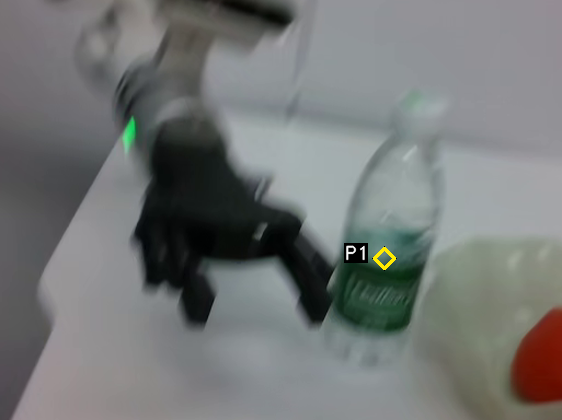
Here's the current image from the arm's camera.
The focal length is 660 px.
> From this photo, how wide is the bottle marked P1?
approx. 58 millimeters
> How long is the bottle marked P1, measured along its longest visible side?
approx. 184 millimeters
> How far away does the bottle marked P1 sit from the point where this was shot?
approx. 415 millimeters
